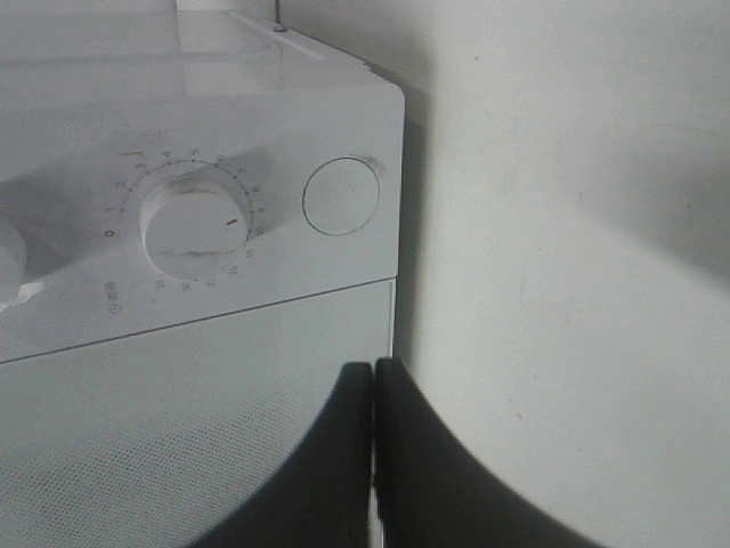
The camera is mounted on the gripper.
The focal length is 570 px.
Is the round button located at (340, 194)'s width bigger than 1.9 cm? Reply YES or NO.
YES
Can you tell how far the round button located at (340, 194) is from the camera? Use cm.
roughly 24.1 cm
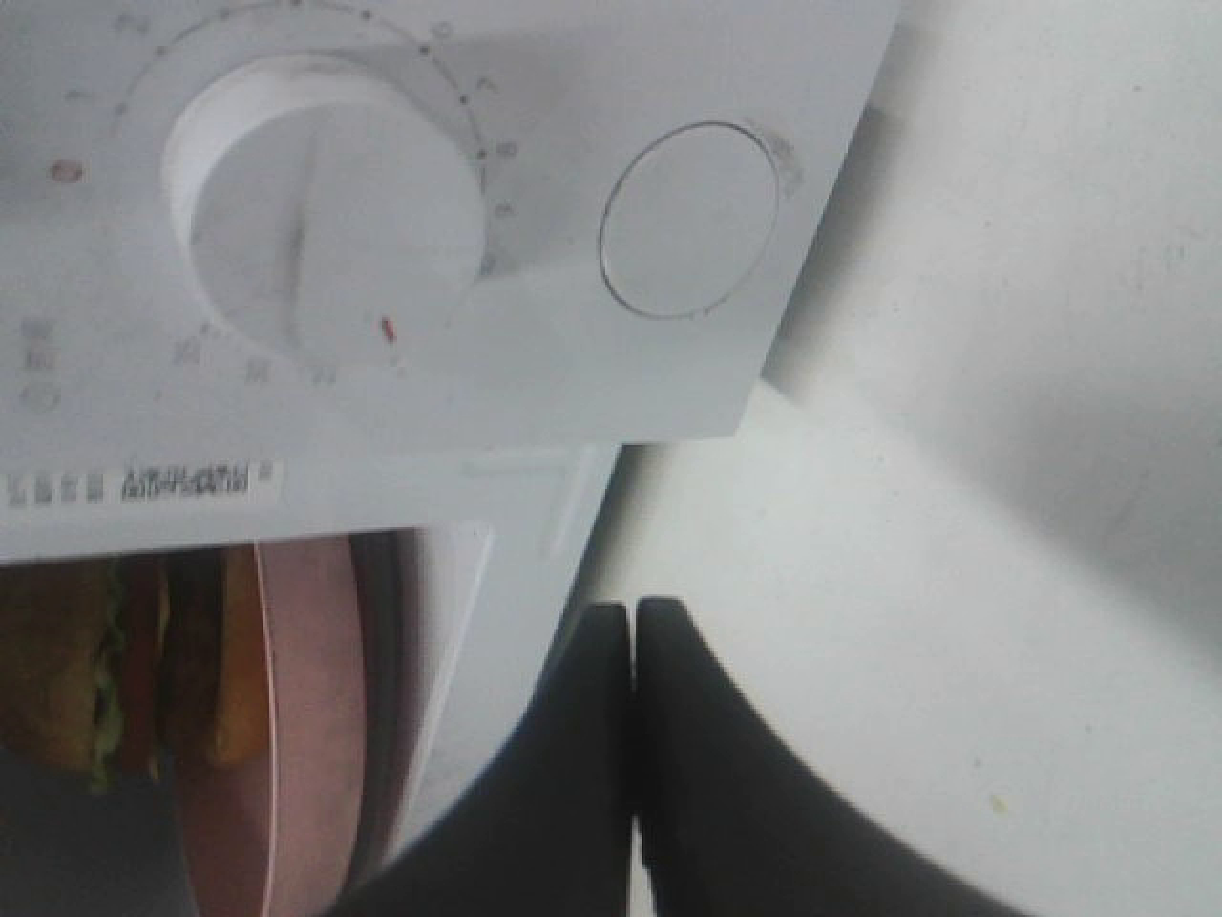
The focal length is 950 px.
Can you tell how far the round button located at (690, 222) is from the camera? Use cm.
roughly 15.8 cm
